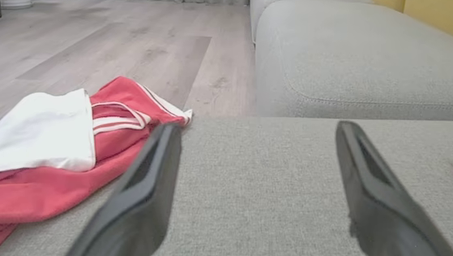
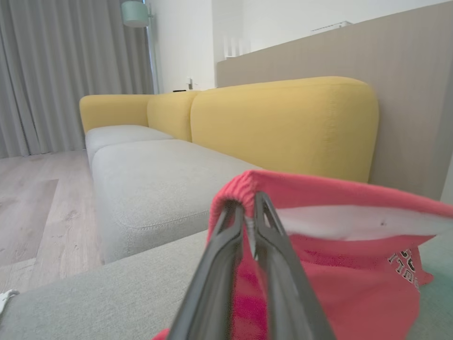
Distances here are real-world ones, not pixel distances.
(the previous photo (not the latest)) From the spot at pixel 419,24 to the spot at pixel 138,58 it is one hundred twenty-nine centimetres.
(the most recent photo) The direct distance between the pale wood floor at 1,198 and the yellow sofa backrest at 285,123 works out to one hundred eighty-eight centimetres.
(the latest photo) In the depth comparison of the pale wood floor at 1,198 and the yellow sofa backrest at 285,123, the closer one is the yellow sofa backrest.
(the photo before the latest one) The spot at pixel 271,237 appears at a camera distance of twenty-eight centimetres.
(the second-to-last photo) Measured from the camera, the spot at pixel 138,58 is one hundred ninety-six centimetres away.
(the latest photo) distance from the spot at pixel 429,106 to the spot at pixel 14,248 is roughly one hundred sixty-nine centimetres
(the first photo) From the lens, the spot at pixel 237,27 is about two hundred seventy-one centimetres away.
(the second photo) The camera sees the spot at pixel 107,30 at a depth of three hundred three centimetres.
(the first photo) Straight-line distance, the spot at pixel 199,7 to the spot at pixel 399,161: three hundred twenty-eight centimetres.
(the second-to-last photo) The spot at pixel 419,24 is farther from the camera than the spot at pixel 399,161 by seventy-nine centimetres.
